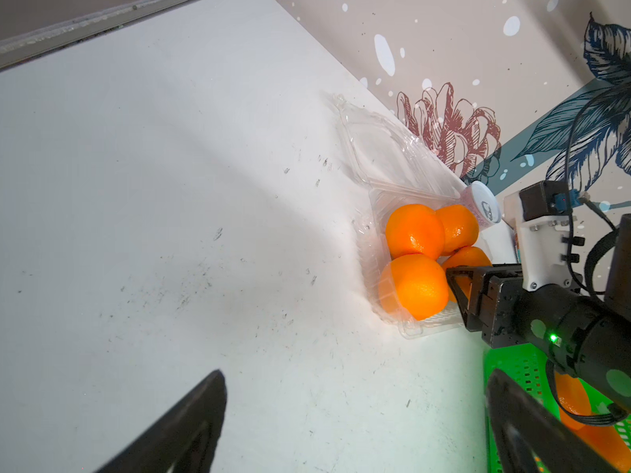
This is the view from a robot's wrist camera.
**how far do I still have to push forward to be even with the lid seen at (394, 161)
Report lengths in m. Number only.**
0.38

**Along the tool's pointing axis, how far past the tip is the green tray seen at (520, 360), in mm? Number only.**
157

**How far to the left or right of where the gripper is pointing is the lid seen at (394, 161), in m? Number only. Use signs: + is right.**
+0.07

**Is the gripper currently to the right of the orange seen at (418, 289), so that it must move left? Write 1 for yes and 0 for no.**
0

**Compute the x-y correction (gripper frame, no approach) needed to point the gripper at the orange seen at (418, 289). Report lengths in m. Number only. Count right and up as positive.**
+0.06, -0.08

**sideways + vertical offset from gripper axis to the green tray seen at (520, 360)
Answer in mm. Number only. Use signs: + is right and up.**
+199, -186

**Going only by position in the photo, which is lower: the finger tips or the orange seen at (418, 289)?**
the finger tips

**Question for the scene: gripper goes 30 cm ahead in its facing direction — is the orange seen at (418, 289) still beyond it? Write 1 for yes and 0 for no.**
0

